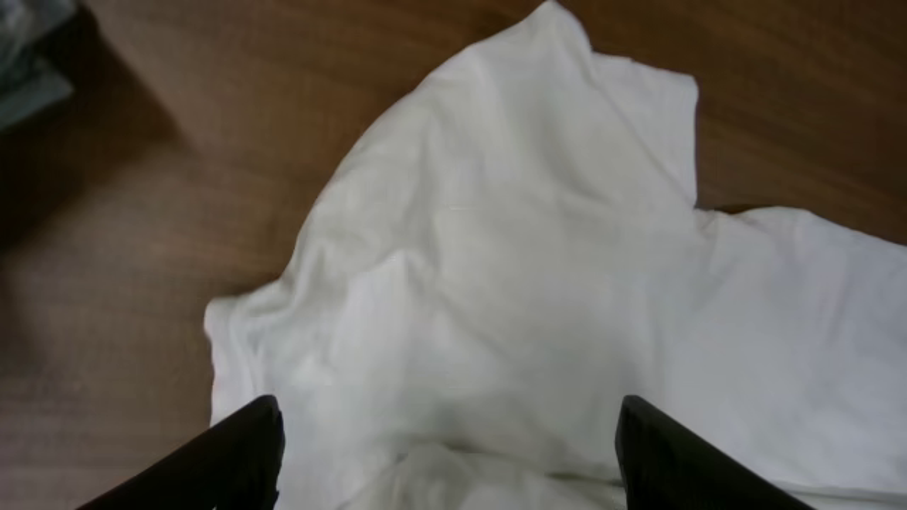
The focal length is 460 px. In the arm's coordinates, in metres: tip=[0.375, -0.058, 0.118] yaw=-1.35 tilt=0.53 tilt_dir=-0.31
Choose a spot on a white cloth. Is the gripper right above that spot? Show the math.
White cloth: at (515, 285)
Where the gripper would land: (373, 322)
Offset right in the image ≈ 0.074 m
Offset up in the image ≈ 0.017 m
Image right, in the arm's axes = (cos(yaw), sin(yaw)) = (cos(-1.35), sin(-1.35)) = (0.219, -0.976)
Image up, in the arm's axes = (-sin(yaw), cos(yaw)) = (0.976, 0.219)
Move = offset right · image right + offset up · image up = 0.074 · (0.219, -0.976) + 0.017 · (0.976, 0.219) = (0.033, -0.069) m
Goal = tip + move = (0.375, -0.058) + (0.033, -0.069) = (0.408, -0.127) m
Length of the move = √(0.033² + (-0.069)²) = 0.076 m
Lined up (within 0.02 m)? 0.076 ≥ 0.02, so no
